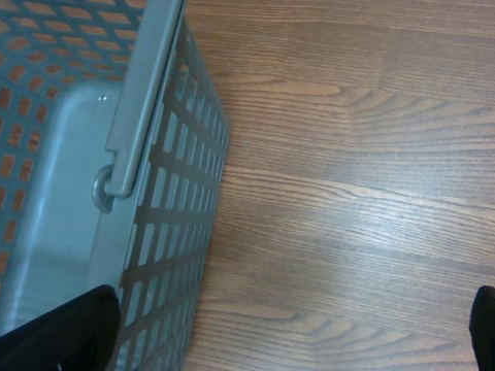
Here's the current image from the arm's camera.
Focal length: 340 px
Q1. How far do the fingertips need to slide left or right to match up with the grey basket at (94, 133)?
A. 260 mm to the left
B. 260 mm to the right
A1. A

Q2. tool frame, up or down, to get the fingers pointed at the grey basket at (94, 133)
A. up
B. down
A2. B

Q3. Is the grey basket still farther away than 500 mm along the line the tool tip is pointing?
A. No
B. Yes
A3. A

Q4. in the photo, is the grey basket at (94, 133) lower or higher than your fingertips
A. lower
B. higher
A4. B

